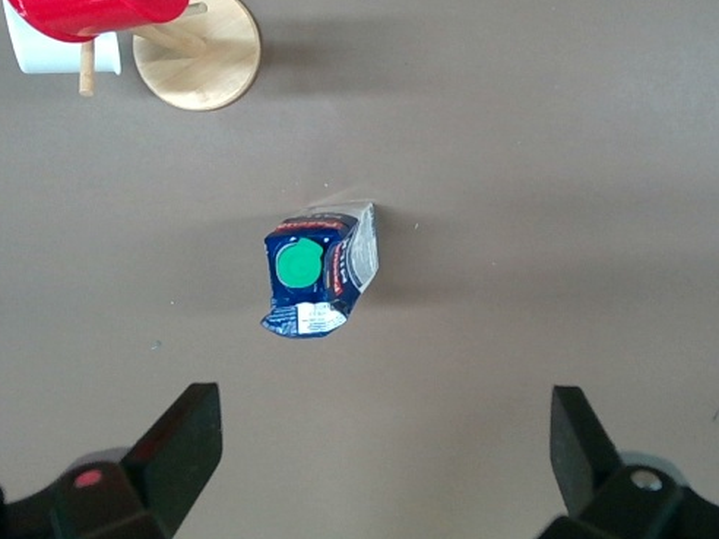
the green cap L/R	left
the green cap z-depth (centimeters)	40.3
